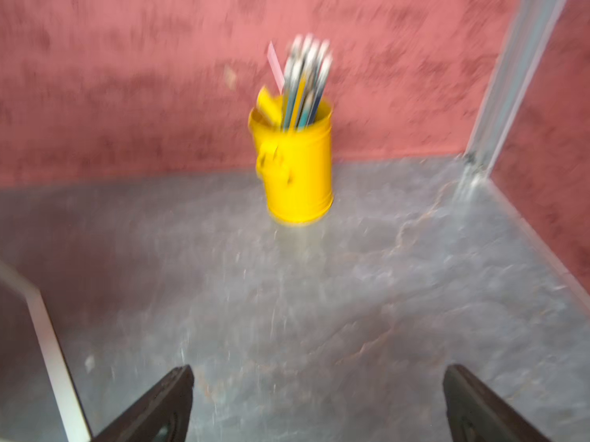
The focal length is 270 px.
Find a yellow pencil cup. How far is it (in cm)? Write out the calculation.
Location: (297, 164)
Edge pixels: (256, 168), (330, 160)
Span in the image = sqrt((330 - 256)**2 + (168 - 160)**2) = 74 px
Physical span ~ 8.6 cm
Depth = focal length * physical span / span in the image = 270 * 8.6 / 74 = 31.4 cm
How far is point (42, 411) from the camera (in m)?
0.21
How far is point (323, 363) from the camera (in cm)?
22.0
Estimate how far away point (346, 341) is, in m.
0.23
